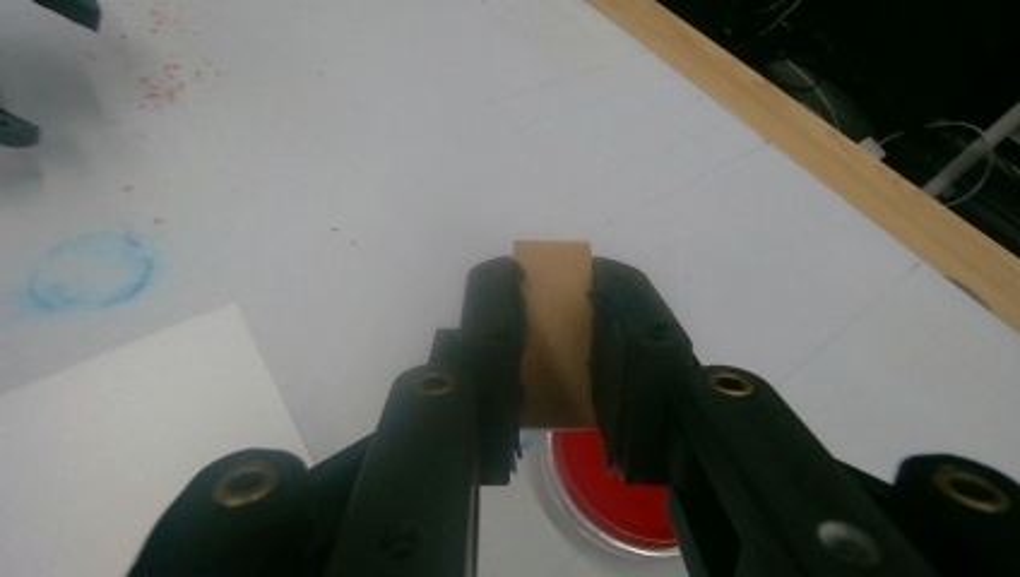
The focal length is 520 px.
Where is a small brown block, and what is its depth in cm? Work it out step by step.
Position in the image: (554, 260)
Edges: (552, 243), (558, 425)
Apparent size = sqrt((558 - 552)^2 + (425 - 243)^2) = 182 px
Physical size ≈ 3.6 cm
Distance from the camera = focal length * physical size / apparent size = 520 * 3.6 / 182 = 10.3 cm
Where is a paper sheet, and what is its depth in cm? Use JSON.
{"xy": [114, 426], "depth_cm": 20.0}
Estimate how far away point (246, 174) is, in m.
0.281
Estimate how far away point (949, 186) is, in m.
1.367
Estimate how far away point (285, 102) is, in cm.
31.8
